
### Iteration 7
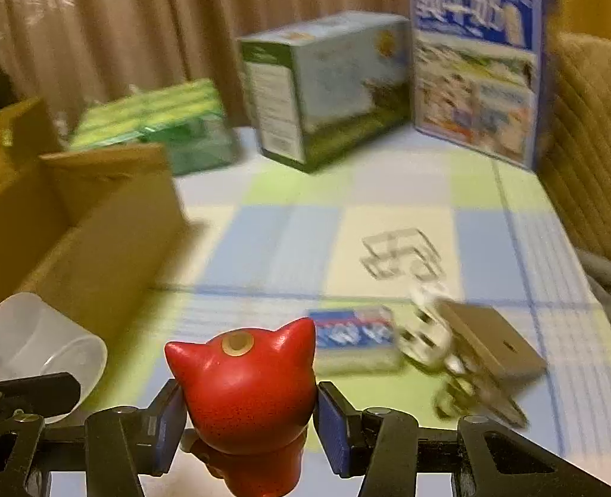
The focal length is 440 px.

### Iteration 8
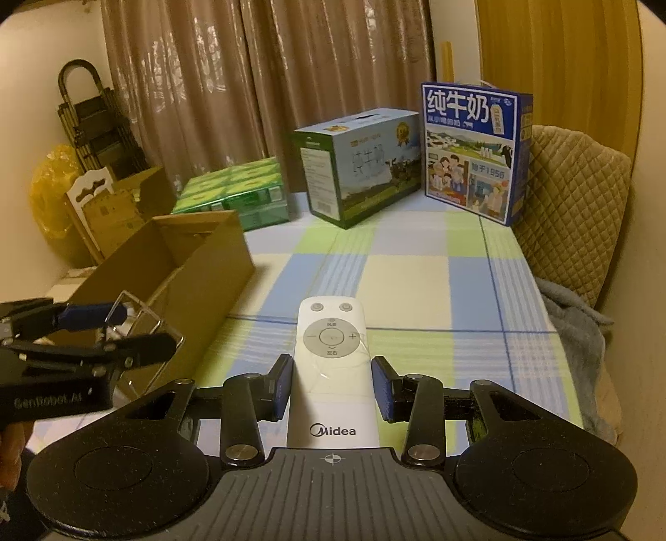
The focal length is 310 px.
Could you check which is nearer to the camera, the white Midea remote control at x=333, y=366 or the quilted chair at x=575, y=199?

That's the white Midea remote control.

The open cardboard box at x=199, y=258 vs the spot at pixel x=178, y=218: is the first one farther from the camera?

no

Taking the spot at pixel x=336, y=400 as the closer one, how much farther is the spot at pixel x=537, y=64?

It's 32 cm deeper.

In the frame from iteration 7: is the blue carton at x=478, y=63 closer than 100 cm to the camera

yes

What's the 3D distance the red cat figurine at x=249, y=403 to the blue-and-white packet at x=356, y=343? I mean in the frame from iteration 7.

Looks like 26 cm.

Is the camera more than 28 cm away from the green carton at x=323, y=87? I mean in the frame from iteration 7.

yes

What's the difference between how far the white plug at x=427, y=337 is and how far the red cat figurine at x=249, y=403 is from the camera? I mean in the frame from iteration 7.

About 25 cm.

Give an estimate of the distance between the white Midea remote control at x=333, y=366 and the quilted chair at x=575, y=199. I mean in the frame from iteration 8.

The distance is about 79 cm.

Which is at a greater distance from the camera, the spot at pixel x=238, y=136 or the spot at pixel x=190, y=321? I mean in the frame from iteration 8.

The more distant is the spot at pixel x=238, y=136.

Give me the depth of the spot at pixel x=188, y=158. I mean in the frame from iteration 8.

That's 166 cm.

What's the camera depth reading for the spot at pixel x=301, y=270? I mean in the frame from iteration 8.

Maybe 56 cm.

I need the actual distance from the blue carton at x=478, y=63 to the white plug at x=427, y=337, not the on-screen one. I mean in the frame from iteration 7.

Estimated: 46 cm.

